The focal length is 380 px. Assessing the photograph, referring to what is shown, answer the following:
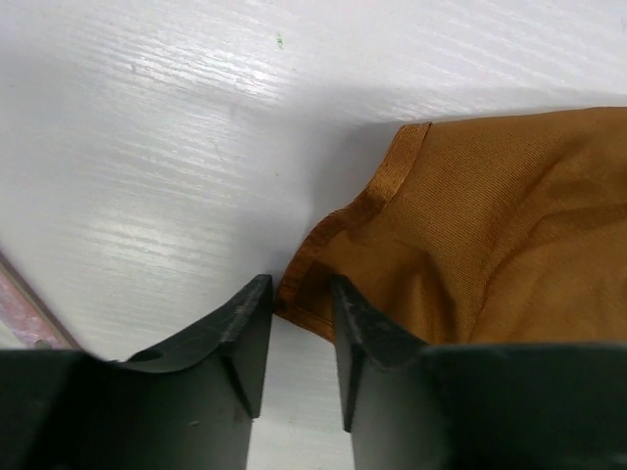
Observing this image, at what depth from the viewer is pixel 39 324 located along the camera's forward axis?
5.74 inches

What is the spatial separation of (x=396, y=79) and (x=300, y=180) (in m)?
0.049

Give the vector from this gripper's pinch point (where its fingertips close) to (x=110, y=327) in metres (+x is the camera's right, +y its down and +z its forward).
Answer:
(-0.077, 0.019, 0.004)

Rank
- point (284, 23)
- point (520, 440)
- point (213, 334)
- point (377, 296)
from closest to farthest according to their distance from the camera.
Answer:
point (520, 440)
point (213, 334)
point (284, 23)
point (377, 296)

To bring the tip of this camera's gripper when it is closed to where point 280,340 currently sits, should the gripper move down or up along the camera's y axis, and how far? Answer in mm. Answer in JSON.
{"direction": "down", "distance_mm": 25}

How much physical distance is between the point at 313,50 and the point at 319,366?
0.405ft

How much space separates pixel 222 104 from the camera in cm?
13.2

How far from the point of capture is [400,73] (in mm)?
133

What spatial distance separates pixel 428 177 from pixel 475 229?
2.6 centimetres

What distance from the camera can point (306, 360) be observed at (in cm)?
16.3

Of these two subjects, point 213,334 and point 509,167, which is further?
point 509,167

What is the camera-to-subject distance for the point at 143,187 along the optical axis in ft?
0.455

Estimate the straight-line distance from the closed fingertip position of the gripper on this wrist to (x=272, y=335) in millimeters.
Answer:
27

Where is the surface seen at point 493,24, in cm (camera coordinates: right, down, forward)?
(6.1, -7.4, 13.0)

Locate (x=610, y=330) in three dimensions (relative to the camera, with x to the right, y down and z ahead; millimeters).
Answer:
(124, 38, 160)

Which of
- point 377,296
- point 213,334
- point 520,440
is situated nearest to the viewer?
point 520,440

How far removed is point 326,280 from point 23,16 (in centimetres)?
13.3

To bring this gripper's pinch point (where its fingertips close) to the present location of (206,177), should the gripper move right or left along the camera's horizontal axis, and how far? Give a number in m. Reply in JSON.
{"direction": "left", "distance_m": 0.034}

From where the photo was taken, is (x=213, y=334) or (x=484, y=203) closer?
(x=213, y=334)

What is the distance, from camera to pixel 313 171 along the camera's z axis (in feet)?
0.462

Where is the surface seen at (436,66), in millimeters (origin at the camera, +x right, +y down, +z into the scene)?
(42, -61, 133)

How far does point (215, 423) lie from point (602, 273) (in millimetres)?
160

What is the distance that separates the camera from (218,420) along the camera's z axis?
70 mm

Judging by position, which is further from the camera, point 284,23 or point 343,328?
point 284,23

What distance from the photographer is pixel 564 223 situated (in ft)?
0.479

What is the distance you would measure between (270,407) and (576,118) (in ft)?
0.541

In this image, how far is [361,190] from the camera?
0.144m
